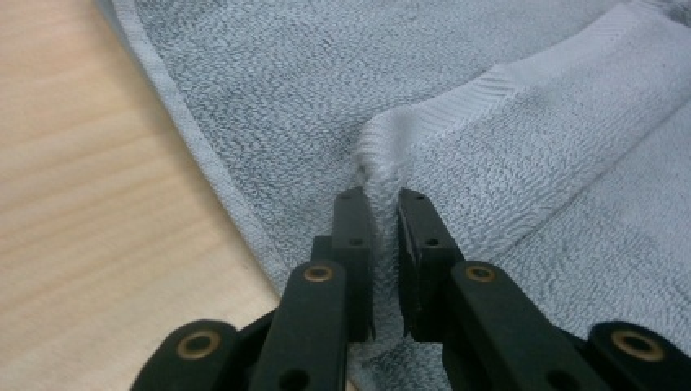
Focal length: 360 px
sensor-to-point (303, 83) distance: 14.0 centimeters.
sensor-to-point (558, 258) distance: 12.7 centimeters.
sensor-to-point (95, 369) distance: 8.5 centimeters.
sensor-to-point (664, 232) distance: 15.6 centimeters.
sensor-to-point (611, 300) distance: 12.1 centimeters.
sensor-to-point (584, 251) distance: 13.3 centimeters.
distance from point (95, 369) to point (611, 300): 15.7 centimeters.
